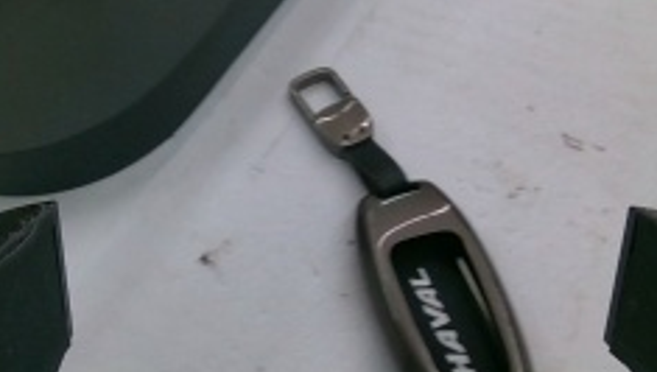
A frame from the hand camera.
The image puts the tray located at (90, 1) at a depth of 28.0 centimeters.
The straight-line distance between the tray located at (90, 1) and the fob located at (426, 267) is 20.2 centimeters.
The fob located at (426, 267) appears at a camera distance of 19.5 centimeters.
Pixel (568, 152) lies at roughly 23.9 centimeters from the camera.
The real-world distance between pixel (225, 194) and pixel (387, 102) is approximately 7.7 centimeters.
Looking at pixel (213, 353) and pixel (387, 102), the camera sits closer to pixel (213, 353).
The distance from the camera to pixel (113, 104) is 24.8 centimeters.
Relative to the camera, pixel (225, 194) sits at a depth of 22.8 centimeters.
